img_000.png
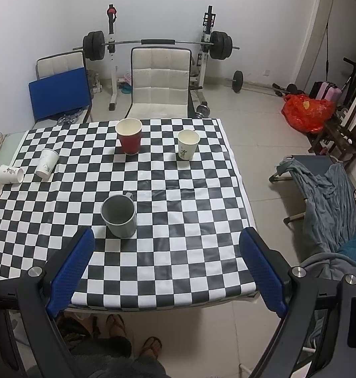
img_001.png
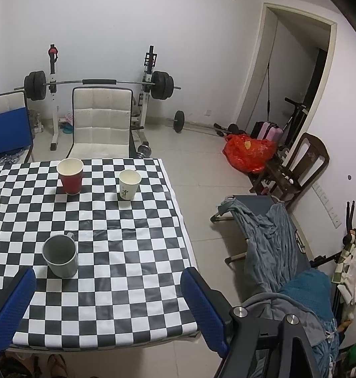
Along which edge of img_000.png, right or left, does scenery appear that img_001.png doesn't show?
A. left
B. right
A. left
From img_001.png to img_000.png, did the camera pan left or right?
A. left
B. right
A. left
